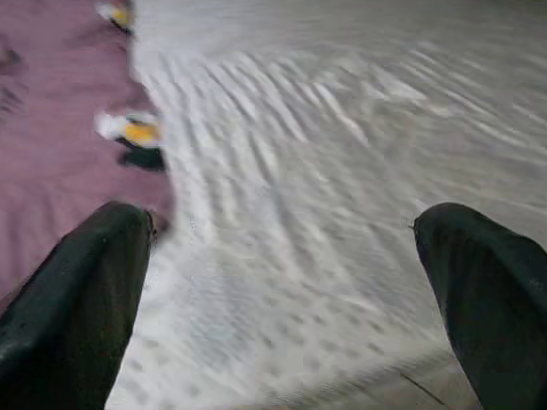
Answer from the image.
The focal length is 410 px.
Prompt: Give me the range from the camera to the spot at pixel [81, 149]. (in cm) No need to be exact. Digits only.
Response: 42

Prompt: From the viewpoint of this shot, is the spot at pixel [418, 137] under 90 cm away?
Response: Yes

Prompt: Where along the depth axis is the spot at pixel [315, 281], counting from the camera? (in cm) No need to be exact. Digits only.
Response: 34

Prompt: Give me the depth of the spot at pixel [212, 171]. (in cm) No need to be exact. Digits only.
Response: 45

